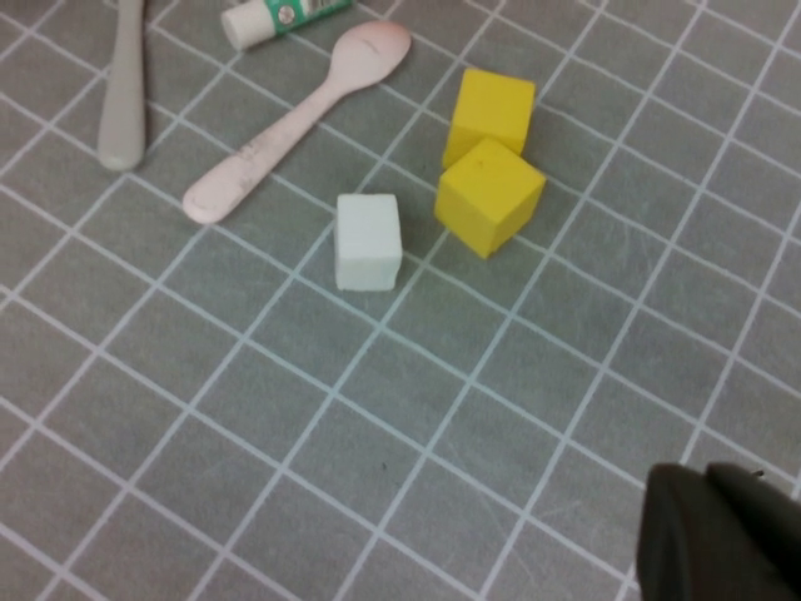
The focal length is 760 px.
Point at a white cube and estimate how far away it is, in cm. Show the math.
Pixel: (367, 239)
Endpoints: (368, 194), (368, 291)
Size in pixels = 291 - 194 = 97 px
Physical size ≈ 4.6 cm
Depth = focal length * physical size / size in pixels = 760 * 4.6 / 97 = 36.0 cm
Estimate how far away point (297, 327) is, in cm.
35.3
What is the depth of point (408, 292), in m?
0.36
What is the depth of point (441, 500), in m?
0.33
